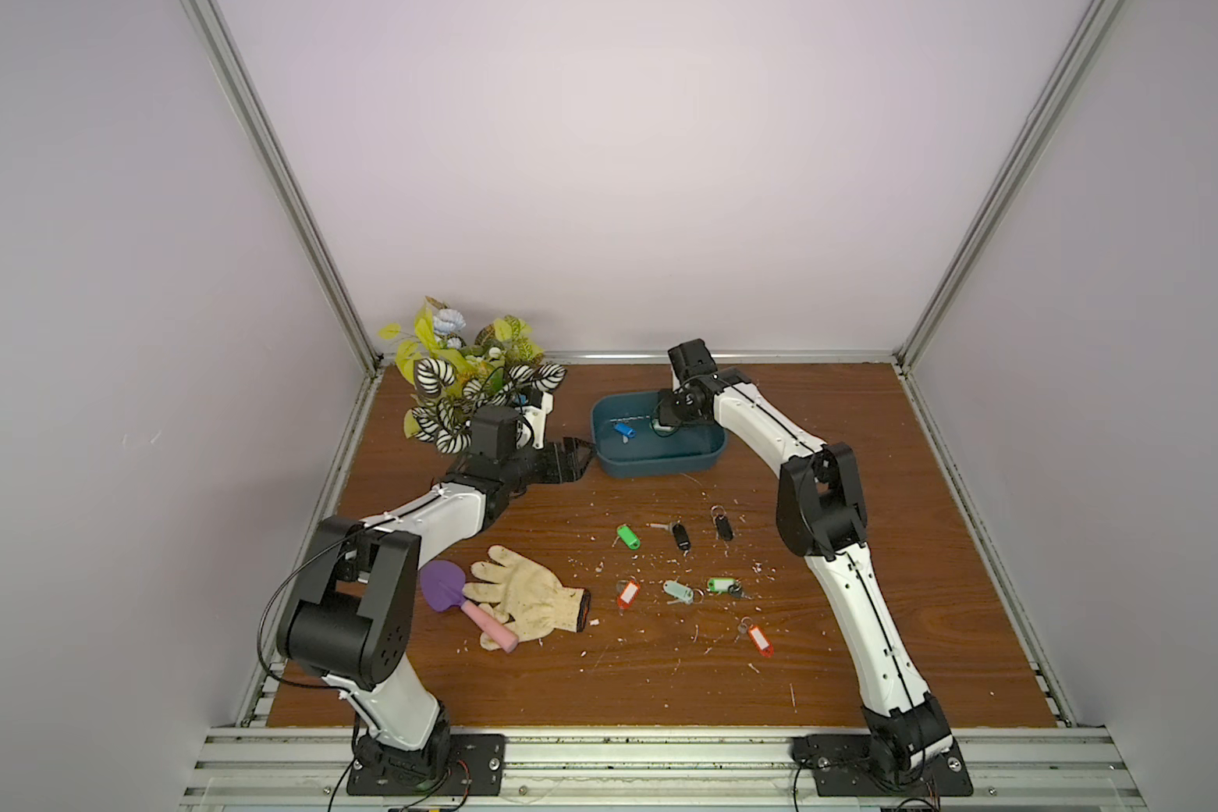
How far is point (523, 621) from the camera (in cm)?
87.3
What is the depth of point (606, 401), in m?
1.07
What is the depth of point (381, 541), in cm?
52.3
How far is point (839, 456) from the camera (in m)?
0.69
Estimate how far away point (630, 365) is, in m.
1.23
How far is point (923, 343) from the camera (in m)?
1.20
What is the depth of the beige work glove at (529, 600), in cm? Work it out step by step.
Endpoints: (513, 632), (545, 568)
Real size ≈ 10.8 cm
Size in the image = √((545 − 513)² + (632 − 568)²) = 72 px
Focal length ≈ 570 px
Depth = focal length × real size / size in the image = 570 × 10.8 / 72 = 85.5 cm
